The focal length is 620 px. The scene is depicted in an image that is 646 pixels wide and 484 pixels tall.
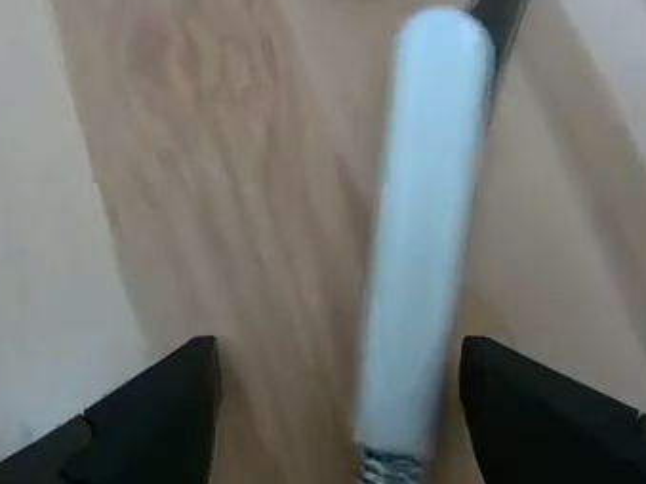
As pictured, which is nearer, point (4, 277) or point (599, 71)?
point (4, 277)

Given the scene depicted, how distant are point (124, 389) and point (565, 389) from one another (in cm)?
5.9

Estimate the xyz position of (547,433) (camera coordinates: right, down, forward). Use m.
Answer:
(0.028, 0.024, 0.078)

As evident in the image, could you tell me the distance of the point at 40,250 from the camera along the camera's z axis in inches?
4.37

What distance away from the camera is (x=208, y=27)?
127 millimetres

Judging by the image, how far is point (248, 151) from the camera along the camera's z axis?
121 mm

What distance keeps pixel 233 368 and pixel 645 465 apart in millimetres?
67

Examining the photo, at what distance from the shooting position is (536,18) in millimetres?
136

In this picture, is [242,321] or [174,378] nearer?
[174,378]

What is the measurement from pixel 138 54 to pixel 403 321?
7.5cm

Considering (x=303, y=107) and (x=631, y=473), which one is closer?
(x=631, y=473)

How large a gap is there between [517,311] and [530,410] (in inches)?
1.49

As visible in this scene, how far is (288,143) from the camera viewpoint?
0.401 feet

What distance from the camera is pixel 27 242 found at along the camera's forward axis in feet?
0.364

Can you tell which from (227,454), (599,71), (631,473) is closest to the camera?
(631,473)

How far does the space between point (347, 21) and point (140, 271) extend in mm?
67

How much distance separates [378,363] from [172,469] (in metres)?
0.042

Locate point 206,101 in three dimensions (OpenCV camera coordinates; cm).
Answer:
(-2.3, -2.8, 12.3)

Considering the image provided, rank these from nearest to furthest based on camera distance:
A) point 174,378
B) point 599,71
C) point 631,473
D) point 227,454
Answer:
point 631,473 → point 174,378 → point 227,454 → point 599,71

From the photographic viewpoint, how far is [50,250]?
0.365 ft

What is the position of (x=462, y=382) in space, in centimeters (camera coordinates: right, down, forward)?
(2.3, 2.4, 10.5)

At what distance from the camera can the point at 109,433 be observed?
67mm

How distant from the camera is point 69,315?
0.356 feet
